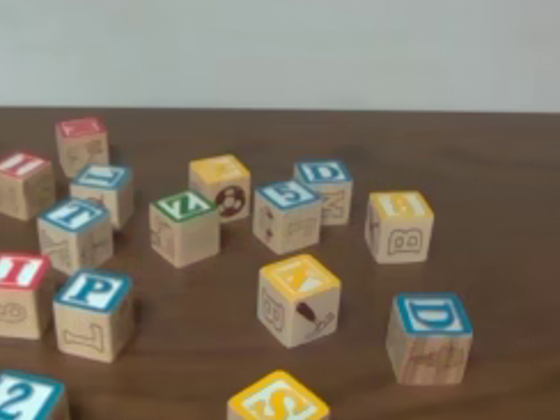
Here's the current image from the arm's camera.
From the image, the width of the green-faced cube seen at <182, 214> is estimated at 37 mm.
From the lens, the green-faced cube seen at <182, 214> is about 413 mm away.
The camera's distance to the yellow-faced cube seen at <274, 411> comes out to 284 mm.
